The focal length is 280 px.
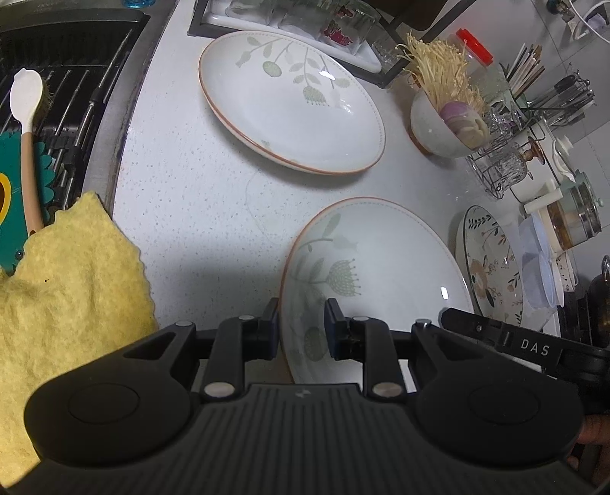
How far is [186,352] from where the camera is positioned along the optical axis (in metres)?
0.080

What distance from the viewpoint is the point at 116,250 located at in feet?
0.461

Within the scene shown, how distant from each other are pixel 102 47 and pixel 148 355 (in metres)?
0.362

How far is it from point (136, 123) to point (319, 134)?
165mm

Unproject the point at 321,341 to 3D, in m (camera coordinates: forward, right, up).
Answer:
(0.165, 0.011, -0.062)

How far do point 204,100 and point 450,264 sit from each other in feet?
0.826

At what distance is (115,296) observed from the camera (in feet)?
0.434

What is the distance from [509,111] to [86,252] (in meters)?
0.646

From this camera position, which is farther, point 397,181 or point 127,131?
point 397,181

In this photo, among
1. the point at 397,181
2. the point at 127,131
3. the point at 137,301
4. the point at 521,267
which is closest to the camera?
the point at 137,301

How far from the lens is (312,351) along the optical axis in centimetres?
15.5

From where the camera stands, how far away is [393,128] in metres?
0.346

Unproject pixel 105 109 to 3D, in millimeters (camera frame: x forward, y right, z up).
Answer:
(165, -153, 100)

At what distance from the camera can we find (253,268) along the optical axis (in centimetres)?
18.6

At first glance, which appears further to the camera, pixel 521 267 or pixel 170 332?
pixel 521 267

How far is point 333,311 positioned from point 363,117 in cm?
22.0

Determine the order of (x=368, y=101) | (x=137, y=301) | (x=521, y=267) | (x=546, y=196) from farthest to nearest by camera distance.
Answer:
(x=546, y=196), (x=521, y=267), (x=368, y=101), (x=137, y=301)

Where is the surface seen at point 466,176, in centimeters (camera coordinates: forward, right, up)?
(42.6, 27.8, 10.7)

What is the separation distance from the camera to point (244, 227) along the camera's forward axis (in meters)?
0.192

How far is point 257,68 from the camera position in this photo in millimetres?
249

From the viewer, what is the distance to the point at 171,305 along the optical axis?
0.494 ft

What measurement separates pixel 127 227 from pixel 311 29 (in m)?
0.355

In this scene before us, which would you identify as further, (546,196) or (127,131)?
(546,196)
